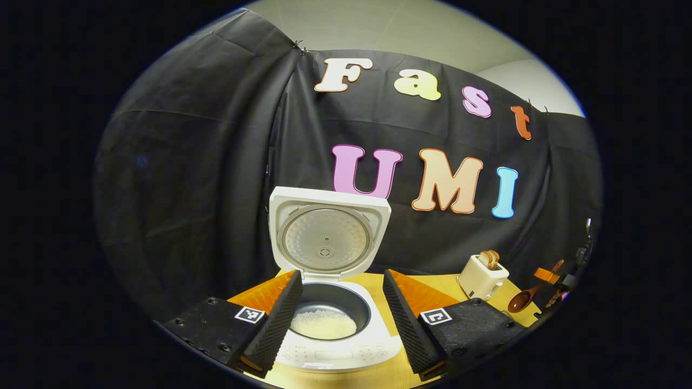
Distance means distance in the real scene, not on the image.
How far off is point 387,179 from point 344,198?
0.433 meters

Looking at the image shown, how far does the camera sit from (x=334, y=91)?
663 mm

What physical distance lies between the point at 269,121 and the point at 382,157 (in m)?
0.505

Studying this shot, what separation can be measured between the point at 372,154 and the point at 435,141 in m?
0.281

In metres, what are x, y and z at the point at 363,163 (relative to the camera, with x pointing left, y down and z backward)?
(-0.070, -0.161, -0.703)

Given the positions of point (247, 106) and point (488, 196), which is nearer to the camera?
point (247, 106)

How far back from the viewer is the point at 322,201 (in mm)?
289

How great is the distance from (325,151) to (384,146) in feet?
0.822

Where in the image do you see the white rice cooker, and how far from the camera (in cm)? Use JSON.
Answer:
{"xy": [335, 324], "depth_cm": 31.4}

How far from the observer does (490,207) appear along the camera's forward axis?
2.023ft

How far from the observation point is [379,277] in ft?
2.055

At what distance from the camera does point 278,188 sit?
11.52 inches

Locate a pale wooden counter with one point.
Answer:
[432, 283]

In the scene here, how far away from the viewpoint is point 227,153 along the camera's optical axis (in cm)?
48.4

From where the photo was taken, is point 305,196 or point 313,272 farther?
point 313,272

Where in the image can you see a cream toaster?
[482,276]

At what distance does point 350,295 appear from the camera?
0.340 m

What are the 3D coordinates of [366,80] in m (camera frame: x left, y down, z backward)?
(-0.093, -0.617, -0.626)

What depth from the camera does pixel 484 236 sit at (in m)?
0.641
